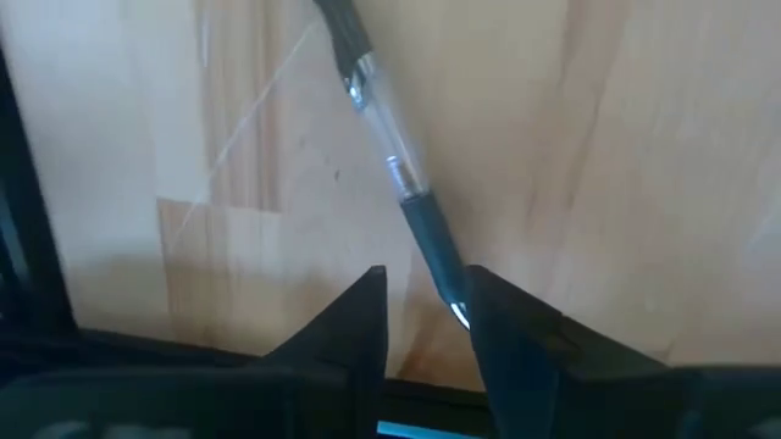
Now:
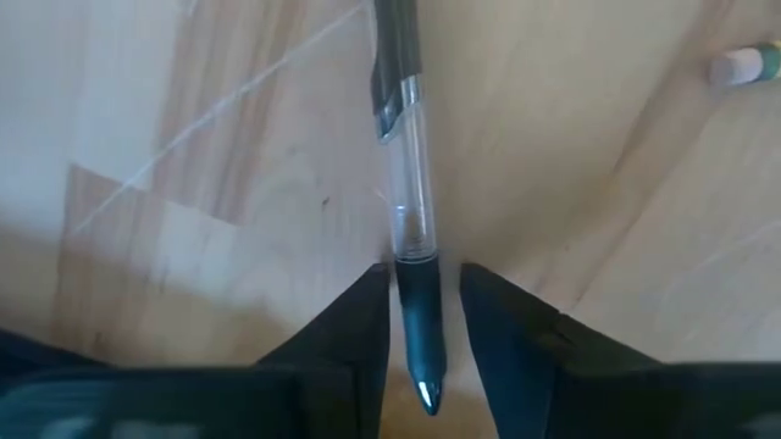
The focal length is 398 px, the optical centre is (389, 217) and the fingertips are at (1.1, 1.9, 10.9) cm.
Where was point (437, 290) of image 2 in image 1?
[443, 224]
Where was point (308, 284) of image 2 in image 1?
[343, 248]
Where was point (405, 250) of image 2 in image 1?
[404, 193]
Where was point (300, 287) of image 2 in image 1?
[341, 252]
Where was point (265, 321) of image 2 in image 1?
[319, 285]
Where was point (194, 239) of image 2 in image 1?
[252, 232]
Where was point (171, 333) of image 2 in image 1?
[253, 312]
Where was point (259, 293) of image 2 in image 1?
[309, 264]
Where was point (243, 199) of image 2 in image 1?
[278, 190]
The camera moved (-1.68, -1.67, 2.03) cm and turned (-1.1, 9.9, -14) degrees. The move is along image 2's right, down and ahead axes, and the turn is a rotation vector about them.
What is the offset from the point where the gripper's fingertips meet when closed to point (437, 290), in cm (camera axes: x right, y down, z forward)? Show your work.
Same point in image 1: (443, 224)
Lens distortion: small
Corrected for the turn = (443, 224) rotated by (1.1, -9.9, 14) degrees = (372, 221)
Shift in y = 221 - 290 = -69 px
Pixels from centre = 221 - 217 = 4 px
Depth = (focal length · move down - pixels from centre · move ahead) / shift = (398 · (-1.67) - 4 · 2.03) / (-69) = (-664.66 - 8.12) / (-69) = -672.78 / (-69) = 9.8 cm
Right of the camera = (x - centre x) · depth / focal length = (437 - 389) · 9.8 / 398 = 1.2 cm
Down from the camera = (y - centre y) · depth / focal length = (290 - 217) · 9.8 / 398 = 1.8 cm
Offset = (right, down, depth) - fingertips = (1.2, 1.8, 9.8) - (1.1, 1.9, 10.9) = (0.1, -0.1, -1.1) cm
If I closed now, would that point be between the fingertips? yes
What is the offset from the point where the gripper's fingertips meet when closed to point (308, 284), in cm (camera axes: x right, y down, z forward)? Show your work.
Same point in image 1: (343, 248)
Lens distortion: small
Corrected for the turn = (343, 248) rotated by (1.1, -9.9, 14) degrees = (266, 220)
Shift in y = 220 - 284 = -64 px
Pixels from centre = 220 - 217 = 3 px
Depth = (focal length · move down - pixels from centre · move ahead) / shift = (398 · (-1.67) - 3 · 2.03) / (-64) = (-664.66 - 6.09) / (-64) = -670.75 / (-64) = 10.5 cm
Right of the camera = (x - centre x) · depth / focal length = (308 - 389) · 10.5 / 398 = -2.1 cm
Down from the camera = (y - centre y) · depth / focal length = (284 - 217) · 10.5 / 398 = 1.8 cm
Offset = (right, down, depth) - fingertips = (-2.1, 1.8, 10.5) - (1.1, 1.9, 10.9) = (-3.2, -0.1, -0.4) cm
If I closed now, would that point be between the fingertips? maybe
